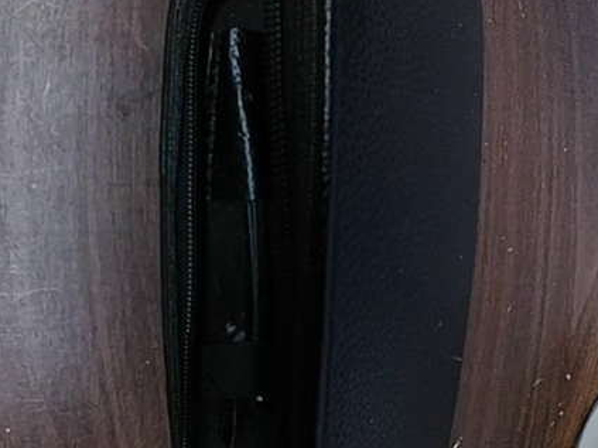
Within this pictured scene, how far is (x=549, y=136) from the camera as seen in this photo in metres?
0.194

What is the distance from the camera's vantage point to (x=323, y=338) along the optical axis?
84mm

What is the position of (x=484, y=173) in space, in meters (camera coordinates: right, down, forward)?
(0.075, -0.021, 0.184)

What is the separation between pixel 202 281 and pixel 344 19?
0.082 meters

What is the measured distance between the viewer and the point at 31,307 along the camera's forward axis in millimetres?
139

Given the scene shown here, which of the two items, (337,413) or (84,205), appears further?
(84,205)

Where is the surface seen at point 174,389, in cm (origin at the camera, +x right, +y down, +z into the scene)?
(-4.2, 5.6, 15.2)

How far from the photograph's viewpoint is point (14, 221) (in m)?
0.135

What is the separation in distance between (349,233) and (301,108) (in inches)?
0.95

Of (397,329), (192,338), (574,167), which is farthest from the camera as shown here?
(574,167)

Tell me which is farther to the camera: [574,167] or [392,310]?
[574,167]

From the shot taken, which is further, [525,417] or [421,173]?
[525,417]

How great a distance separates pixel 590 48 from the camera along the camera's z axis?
199 mm

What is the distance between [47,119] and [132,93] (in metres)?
0.029

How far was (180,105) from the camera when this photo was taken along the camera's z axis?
137mm

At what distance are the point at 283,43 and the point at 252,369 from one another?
8.5 cm

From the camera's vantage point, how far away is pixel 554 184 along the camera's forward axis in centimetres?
19.8

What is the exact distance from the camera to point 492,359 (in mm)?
197

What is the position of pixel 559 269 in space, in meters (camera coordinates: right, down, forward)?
(0.123, 0.020, 0.204)

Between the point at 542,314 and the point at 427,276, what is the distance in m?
0.125

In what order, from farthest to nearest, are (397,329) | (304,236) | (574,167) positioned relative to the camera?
(574,167)
(397,329)
(304,236)

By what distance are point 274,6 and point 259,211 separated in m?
0.052

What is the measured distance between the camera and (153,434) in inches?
6.10
